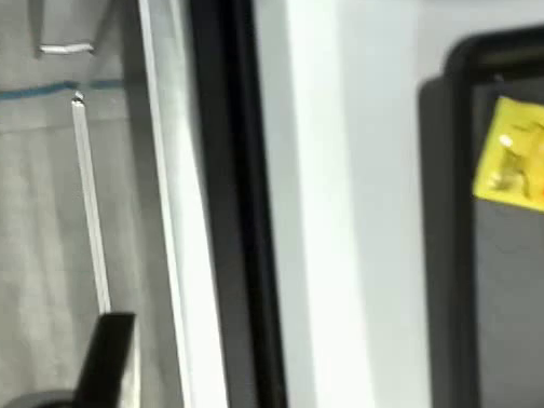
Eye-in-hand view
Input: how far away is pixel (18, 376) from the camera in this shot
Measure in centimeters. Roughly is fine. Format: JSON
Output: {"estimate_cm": 114}
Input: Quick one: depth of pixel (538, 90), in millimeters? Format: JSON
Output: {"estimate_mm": 302}
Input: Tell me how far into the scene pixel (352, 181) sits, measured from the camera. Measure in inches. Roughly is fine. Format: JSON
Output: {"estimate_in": 12}
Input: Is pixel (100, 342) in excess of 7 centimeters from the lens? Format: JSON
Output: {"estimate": true}
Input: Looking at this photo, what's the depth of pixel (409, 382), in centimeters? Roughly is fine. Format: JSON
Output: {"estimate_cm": 30}
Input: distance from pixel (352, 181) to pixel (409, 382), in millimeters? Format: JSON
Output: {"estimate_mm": 81}
